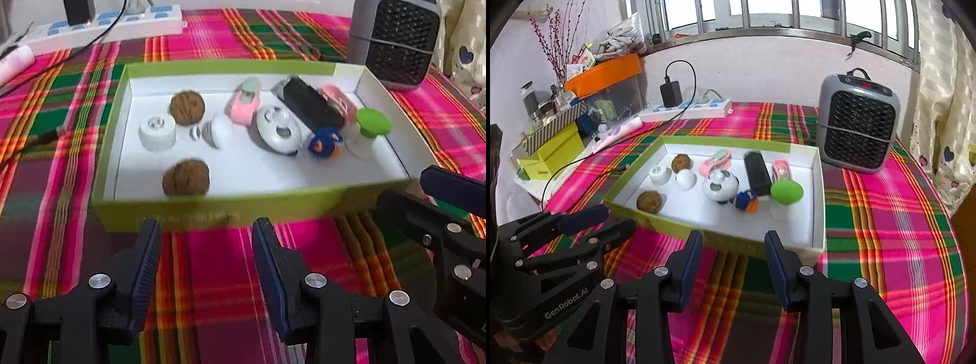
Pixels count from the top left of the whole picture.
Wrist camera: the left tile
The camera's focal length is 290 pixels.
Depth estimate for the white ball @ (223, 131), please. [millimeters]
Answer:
213 millimeters
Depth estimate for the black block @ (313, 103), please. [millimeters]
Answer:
227 millimeters
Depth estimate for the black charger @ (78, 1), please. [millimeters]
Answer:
337 millimeters
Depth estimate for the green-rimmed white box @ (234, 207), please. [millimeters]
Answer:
153 millimeters
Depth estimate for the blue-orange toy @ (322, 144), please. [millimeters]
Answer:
200 millimeters
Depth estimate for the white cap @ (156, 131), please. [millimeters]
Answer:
204 millimeters
